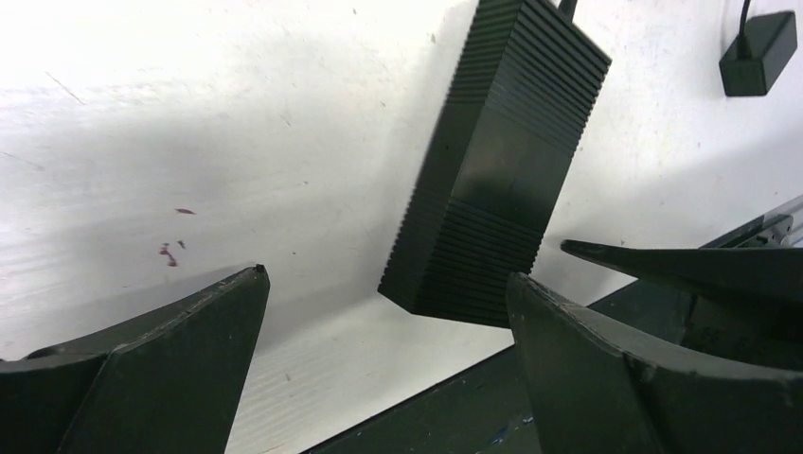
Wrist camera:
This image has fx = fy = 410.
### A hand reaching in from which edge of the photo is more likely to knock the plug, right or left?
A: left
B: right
B: right

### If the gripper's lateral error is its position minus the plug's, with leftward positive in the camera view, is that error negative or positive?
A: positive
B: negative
A: positive

